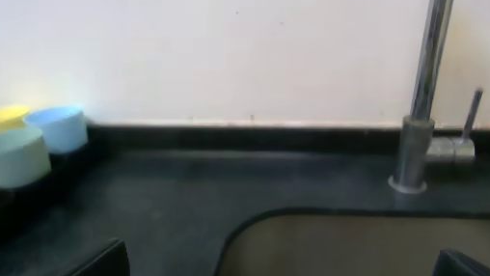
the steel faucet at (x=425, y=82) side relative to gripper (left/right)	right
distance from camera to the steel faucet at (x=425, y=82) (centimetres)	35.5
